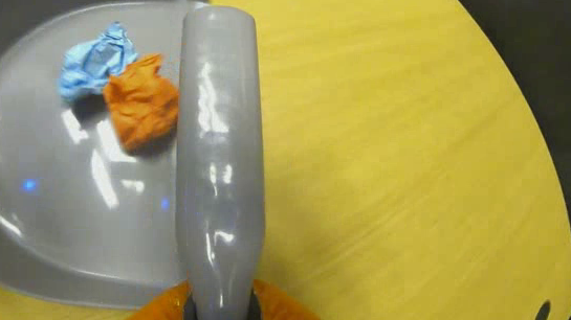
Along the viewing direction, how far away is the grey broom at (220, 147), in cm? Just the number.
11.2

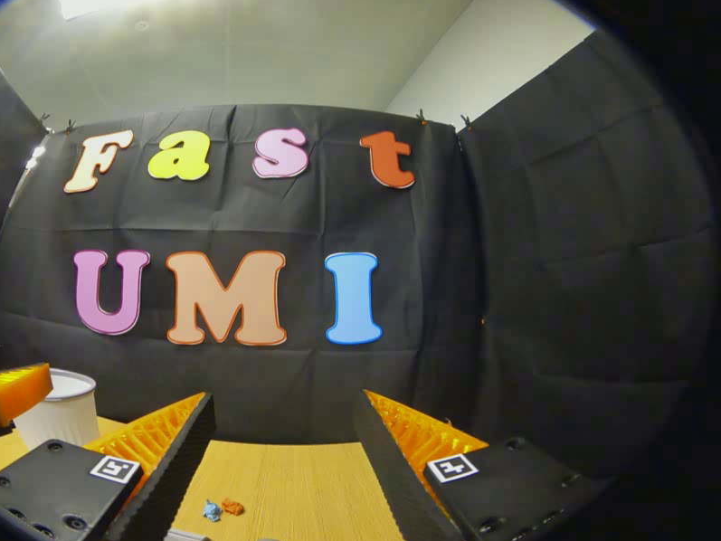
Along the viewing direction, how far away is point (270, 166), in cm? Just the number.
90.4

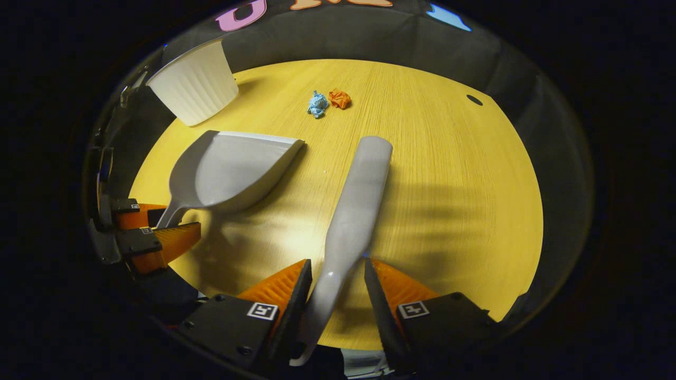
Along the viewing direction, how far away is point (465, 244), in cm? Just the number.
14.9

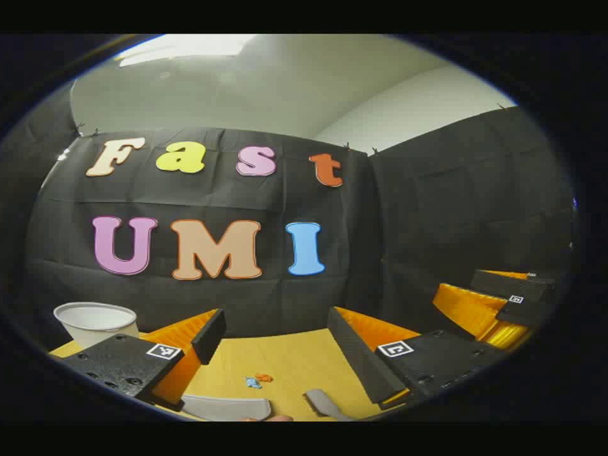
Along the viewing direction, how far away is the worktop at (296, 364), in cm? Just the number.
57.3

